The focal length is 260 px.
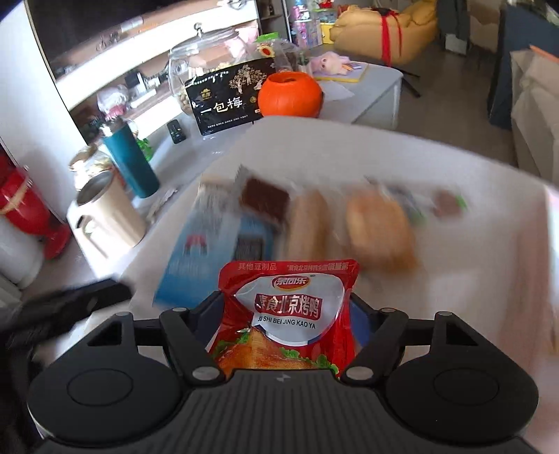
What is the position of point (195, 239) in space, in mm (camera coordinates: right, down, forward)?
(-77, 3, 218)

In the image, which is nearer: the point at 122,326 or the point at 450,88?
the point at 122,326

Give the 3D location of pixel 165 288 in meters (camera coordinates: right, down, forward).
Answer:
(-0.097, 0.043, 0.194)

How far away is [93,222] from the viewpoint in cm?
35.1

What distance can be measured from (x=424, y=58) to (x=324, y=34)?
3.904 ft

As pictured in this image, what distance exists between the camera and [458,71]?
181.6 cm

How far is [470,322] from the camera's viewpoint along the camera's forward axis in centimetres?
16.5

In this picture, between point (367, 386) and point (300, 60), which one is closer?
point (367, 386)

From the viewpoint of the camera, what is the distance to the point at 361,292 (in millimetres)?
202

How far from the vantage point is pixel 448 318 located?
0.077 m

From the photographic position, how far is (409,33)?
3.516 ft

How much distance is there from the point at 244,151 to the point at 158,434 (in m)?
0.359

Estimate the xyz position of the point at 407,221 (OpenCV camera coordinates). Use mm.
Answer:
(103, -12, 200)

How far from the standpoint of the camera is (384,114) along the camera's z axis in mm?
770

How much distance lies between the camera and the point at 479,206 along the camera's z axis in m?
0.230

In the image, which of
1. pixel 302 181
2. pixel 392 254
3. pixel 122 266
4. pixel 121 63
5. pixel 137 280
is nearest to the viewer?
pixel 392 254

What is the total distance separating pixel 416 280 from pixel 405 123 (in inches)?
55.08

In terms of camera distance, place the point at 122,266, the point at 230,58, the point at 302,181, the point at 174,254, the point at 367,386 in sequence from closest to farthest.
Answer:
the point at 367,386 → the point at 174,254 → the point at 302,181 → the point at 122,266 → the point at 230,58

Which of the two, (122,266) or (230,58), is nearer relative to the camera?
(122,266)

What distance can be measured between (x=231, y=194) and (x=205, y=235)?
5.1cm

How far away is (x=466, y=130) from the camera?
1190 millimetres

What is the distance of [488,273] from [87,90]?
1.927 m

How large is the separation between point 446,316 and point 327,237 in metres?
0.144
